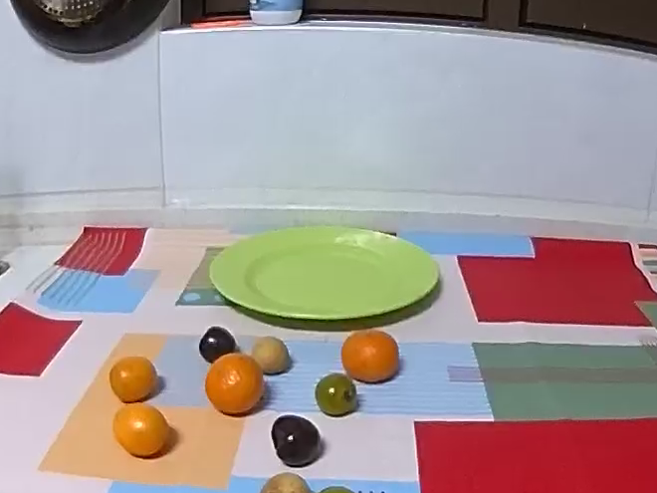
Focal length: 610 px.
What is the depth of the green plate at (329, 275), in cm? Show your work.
True span ≈ 21.8 cm
Edges: (210, 274), (438, 274)
Span in pixels = 438 - 210 = 228 px
Depth = focal length × true span / span in pixels = 610 × 21.8 / 228 = 58.3 cm
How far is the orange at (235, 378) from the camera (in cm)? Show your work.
True span ≈ 4.0 cm
Edges: (224, 412), (244, 355)
Span in pixels = √((244 - 224)² + (412 - 355)²) = 60 px
Depth = focal length × true span / span in pixels = 610 × 4.0 / 60 = 40.7 cm
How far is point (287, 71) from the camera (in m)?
0.621
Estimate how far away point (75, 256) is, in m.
0.612
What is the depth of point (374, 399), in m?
0.430
